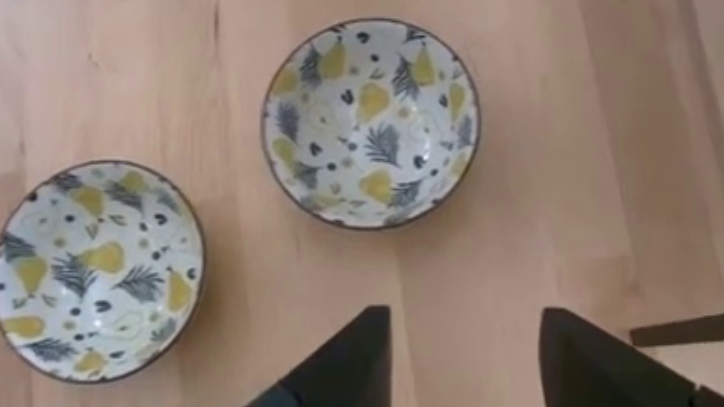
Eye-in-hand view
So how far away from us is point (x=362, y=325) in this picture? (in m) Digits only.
0.096
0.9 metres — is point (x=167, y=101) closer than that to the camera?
yes
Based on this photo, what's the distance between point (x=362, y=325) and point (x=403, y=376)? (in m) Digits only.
0.279
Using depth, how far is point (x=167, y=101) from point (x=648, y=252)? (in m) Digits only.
0.330
